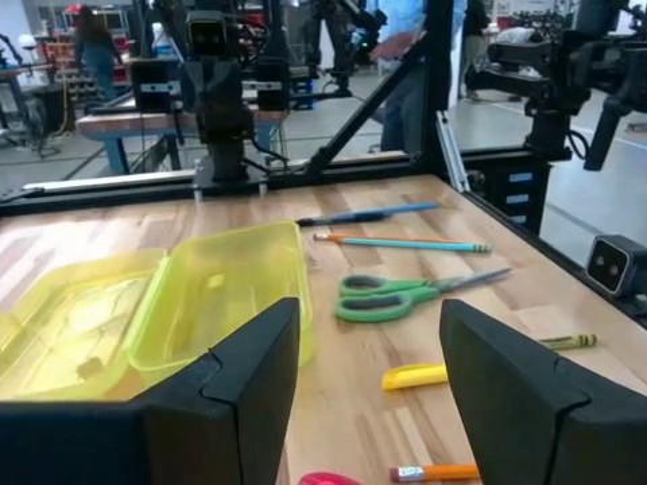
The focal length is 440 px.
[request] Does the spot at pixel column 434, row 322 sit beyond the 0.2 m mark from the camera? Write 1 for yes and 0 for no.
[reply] 1
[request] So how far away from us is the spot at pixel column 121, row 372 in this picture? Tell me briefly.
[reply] 0.346 m.
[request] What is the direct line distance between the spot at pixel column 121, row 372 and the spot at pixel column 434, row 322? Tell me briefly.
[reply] Looks like 0.266 m.
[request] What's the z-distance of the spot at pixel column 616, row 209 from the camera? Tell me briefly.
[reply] It's 2.665 m away.
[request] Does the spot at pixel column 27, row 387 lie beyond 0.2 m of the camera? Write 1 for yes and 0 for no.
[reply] 1
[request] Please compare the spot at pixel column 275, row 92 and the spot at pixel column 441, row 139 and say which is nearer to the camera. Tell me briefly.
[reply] The spot at pixel column 275, row 92 is closer to the camera.
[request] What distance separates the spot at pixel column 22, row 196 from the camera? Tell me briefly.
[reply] Maybe 0.742 m.
